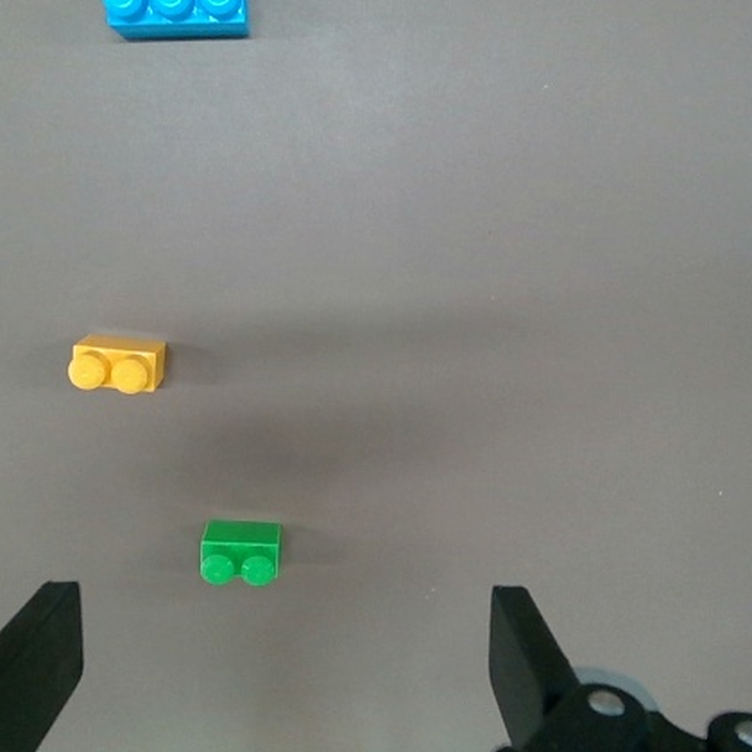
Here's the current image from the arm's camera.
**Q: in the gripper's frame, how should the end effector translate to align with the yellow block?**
The offset is 14.5 cm left and 1.1 cm up.

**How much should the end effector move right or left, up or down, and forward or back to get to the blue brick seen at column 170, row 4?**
Move the gripper 9.9 cm left, 25.8 cm up and 32.0 cm forward.

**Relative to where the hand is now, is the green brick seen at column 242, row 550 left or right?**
I'd say left.

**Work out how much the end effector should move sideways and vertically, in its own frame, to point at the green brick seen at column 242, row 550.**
In gripper coordinates, pointing the fingers straight at the green brick seen at column 242, row 550 calls for a shift of 6.4 cm left and 14.3 cm down.

